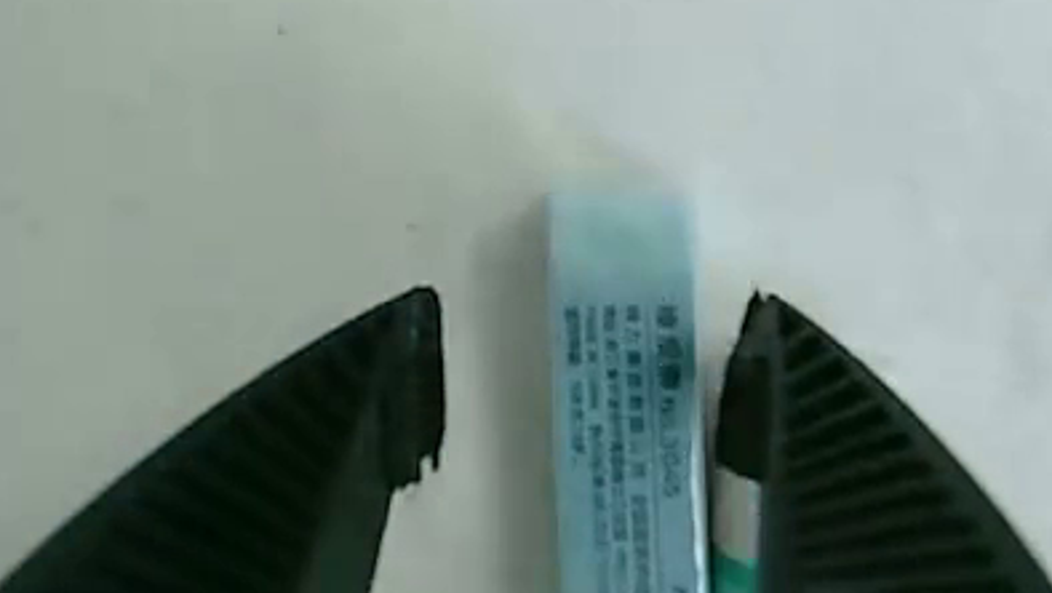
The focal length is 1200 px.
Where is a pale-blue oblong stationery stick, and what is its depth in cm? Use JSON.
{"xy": [620, 479], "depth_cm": 13.1}
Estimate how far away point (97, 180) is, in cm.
14.6
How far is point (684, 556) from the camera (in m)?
0.131
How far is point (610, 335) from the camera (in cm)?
13.1
